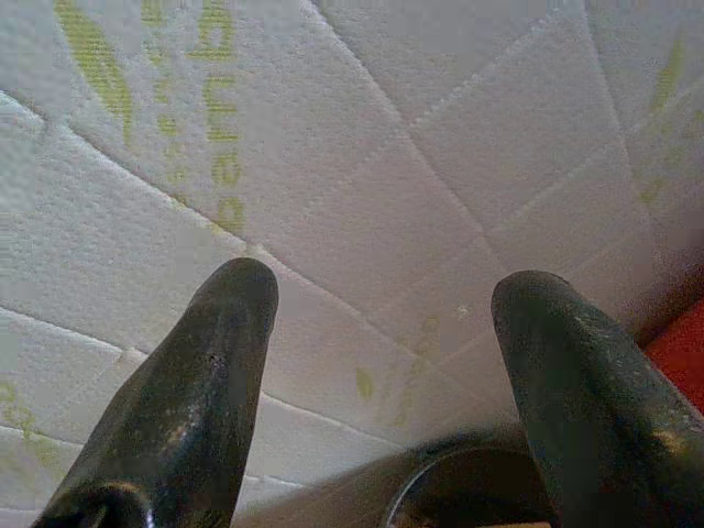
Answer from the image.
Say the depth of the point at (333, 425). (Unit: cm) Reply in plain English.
Relative to the camera, the point at (333, 425) sits at a depth of 42.0 cm.
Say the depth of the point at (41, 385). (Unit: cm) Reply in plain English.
Relative to the camera, the point at (41, 385) sits at a depth of 28.2 cm.
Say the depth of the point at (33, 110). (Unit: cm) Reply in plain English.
Relative to the camera, the point at (33, 110) sits at a depth of 17.8 cm.
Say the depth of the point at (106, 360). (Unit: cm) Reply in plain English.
Relative to the camera, the point at (106, 360) sits at a depth of 28.3 cm.
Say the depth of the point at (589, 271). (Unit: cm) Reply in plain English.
Relative to the camera, the point at (589, 271) sits at a depth of 36.5 cm.
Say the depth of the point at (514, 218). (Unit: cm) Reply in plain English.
Relative to the camera, the point at (514, 218) sits at a depth of 29.8 cm.
